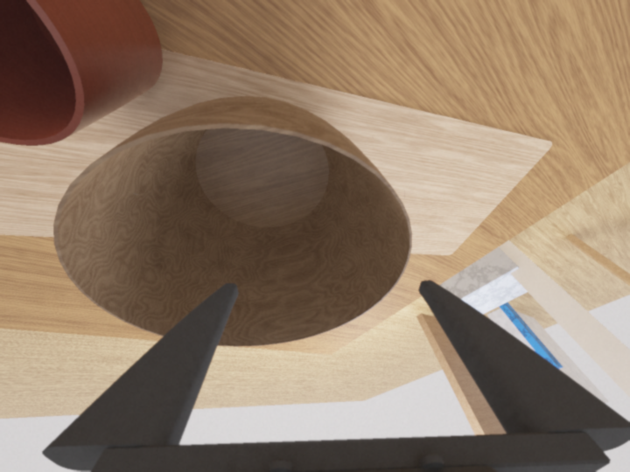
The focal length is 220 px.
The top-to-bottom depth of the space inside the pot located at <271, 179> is 14.3 cm.
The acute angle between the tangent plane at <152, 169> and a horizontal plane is 77°.
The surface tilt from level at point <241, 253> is 74°.
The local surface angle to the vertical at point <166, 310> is 2°.
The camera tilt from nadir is 44°.
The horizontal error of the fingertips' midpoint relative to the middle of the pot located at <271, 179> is 4.8 cm.
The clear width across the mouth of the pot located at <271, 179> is 19.9 cm.
